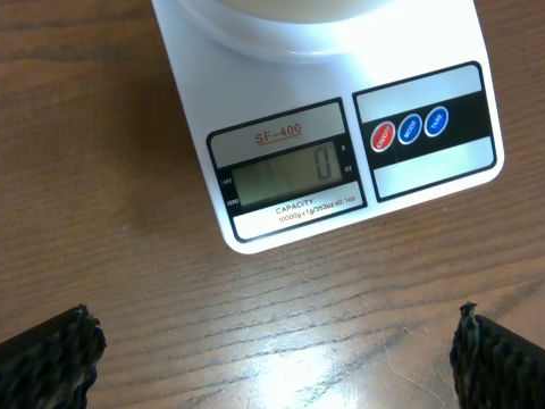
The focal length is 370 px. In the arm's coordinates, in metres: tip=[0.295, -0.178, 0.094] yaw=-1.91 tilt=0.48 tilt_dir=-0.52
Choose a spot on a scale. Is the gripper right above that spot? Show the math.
Scale: pixel (341, 108)
Going straight down, the gripper lands at: (260, 271)
Offset right in the image ~ 0.037 m
Offset up in the image ~ 0.082 m
Image right, in the arm's axes = (cos(yaw), sin(yaw)) = (cos(-1.91), sin(-1.91)) = (-0.333, -0.943)
Image up, in the arm's axes = (-sin(yaw), cos(yaw)) = (0.943, -0.333)
Move = offset right * image right + offset up * image up = 0.037 * (-0.333, -0.943) + 0.082 * (0.943, -0.333) = (0.065, -0.062) m
Goal = tip + move = (0.295, -0.178) + (0.065, -0.062) = (0.360, -0.240) m
Length of the move = sqrt(0.065**2 + (-0.062)**2) = 0.090 m
Lined up (within 0.02 m)? 0.090 >= 0.02, so no
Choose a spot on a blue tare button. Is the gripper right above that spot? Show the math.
Blue tare button: pixel (437, 119)
Going straight down, the gripper lands at: (260, 271)
Offset right in the image ~ 0.087 m
Offset up in the image ~ 0.078 m
Image right, in the arm's axes = (cos(yaw), sin(yaw)) = (cos(-1.91), sin(-1.91)) = (-0.333, -0.943)
Image up, in the arm's axes = (-sin(yaw), cos(yaw)) = (0.943, -0.333)
Move = offset right * image right + offset up * image up = 0.087 * (-0.333, -0.943) + 0.078 * (0.943, -0.333) = (0.045, -0.108) m
Goal = tip + move = (0.295, -0.178) + (0.045, -0.108) = (0.340, -0.286) m
Length of the move = sqrt(0.045**2 + (-0.108)**2) = 0.117 m
Lined up (within 0.02 m)? 0.117 >= 0.02, so no
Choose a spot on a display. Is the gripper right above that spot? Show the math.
Display: pixel (283, 176)
Going straight down, the gripper lands at: (260, 271)
Offset right in the image ~ 0.009 m
Offset up in the image ~ 0.049 m
Image right, in the arm's axes = (cos(yaw), sin(yaw)) = (cos(-1.91), sin(-1.91)) = (-0.333, -0.943)
Image up, in the arm's axes = (-sin(yaw), cos(yaw)) = (0.943, -0.333)
Move = offset right * image right + offset up * image up = 0.009 * (-0.333, -0.943) + 0.049 * (0.943, -0.333) = (0.043, -0.025) m
Goal = tip + move = (0.295, -0.178) + (0.043, -0.025) = (0.338, -0.203) m
Length of the move = sqrt(0.043**2 + (-0.025)**2) = 0.050 m
Lined up (within 0.02 m)? 0.050 >= 0.02, so no
